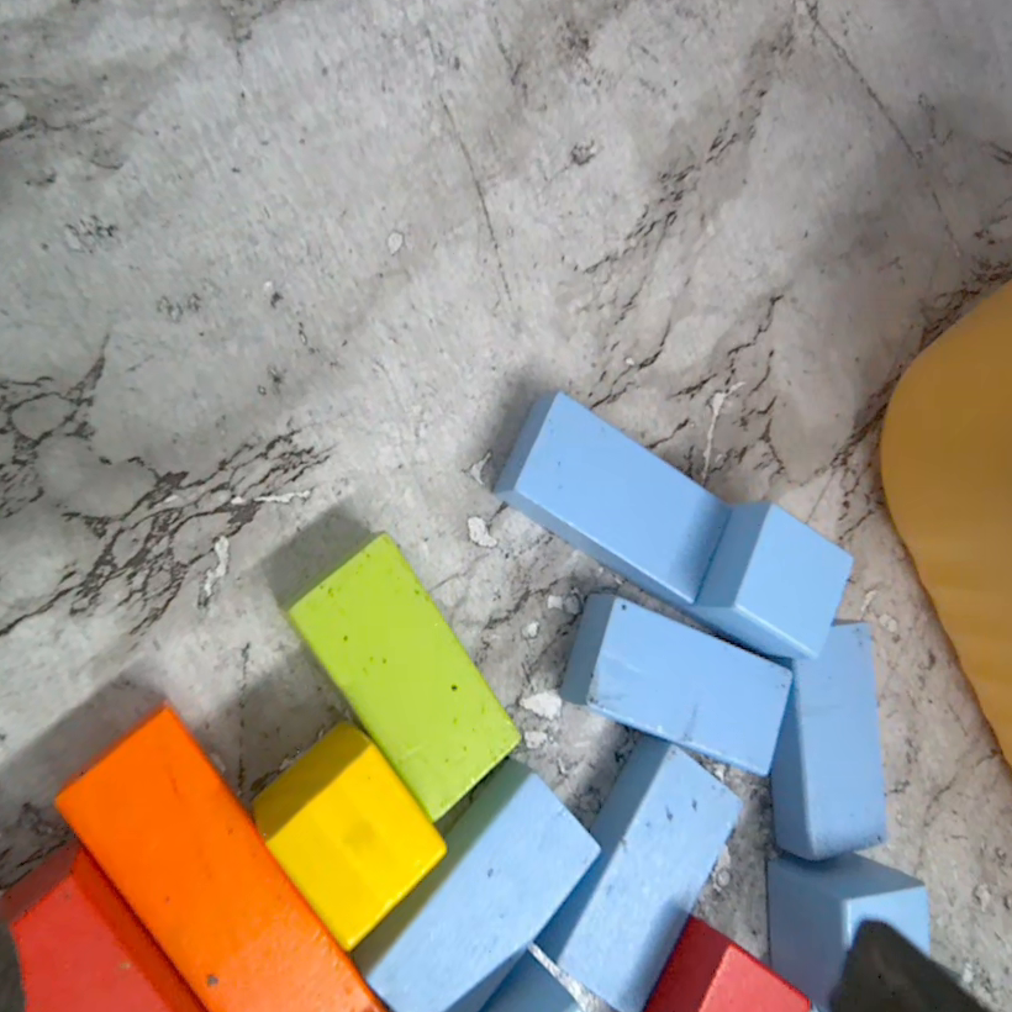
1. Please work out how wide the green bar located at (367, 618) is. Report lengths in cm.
2.9 centimeters
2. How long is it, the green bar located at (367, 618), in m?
0.059 meters
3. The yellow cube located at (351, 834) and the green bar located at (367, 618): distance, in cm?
4.4 centimeters
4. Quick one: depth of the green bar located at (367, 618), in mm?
192 millimeters
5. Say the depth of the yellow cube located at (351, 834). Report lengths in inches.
6.9 inches
